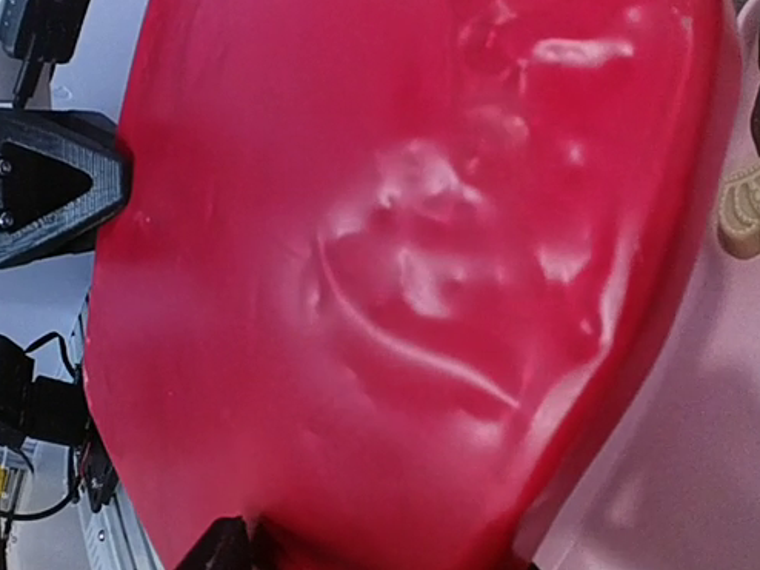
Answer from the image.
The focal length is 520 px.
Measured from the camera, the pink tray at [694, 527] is 4.1 inches away.
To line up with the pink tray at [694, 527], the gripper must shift right.
